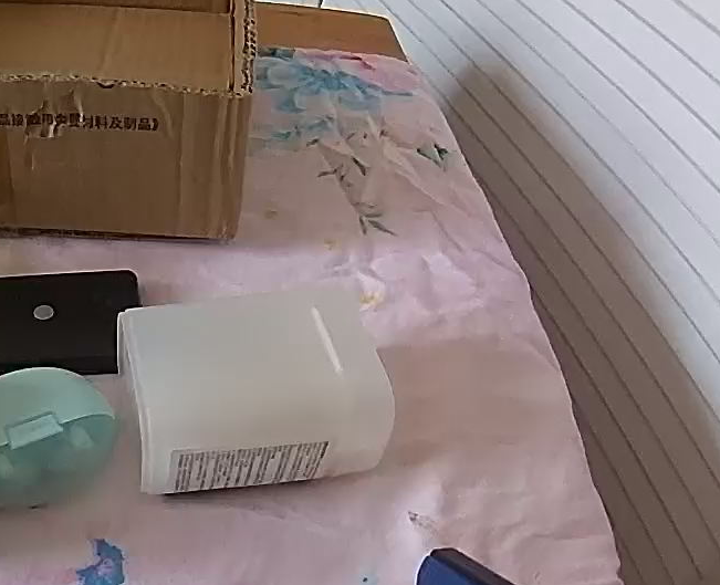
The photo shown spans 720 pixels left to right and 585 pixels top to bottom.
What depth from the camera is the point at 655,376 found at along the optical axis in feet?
1.64

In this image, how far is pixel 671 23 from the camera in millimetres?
453

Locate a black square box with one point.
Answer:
(54,321)

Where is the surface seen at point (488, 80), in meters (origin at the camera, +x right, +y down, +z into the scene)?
(0.108, -0.169, 0.645)

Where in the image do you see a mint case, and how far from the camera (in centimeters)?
(27, 437), 24.3 centimeters

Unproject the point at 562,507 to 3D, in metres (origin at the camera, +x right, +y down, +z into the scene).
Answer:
(0.078, 0.077, 0.295)

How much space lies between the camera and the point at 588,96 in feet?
1.76

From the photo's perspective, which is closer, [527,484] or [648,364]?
[527,484]

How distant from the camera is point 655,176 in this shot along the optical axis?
48.8 centimetres

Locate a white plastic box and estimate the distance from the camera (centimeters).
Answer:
(256, 398), 25.6 centimeters

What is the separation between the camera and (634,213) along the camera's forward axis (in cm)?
50.9

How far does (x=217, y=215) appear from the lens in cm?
34.6

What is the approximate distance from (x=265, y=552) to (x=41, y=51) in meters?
0.34

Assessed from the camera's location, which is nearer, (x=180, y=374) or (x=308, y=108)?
(x=180, y=374)

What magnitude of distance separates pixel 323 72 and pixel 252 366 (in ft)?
0.95

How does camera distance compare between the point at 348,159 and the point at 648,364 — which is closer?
the point at 348,159

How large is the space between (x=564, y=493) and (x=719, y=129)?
0.817 ft

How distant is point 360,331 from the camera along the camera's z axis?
0.28 metres

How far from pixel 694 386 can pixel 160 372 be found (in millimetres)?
342

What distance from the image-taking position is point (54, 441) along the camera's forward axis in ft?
0.81
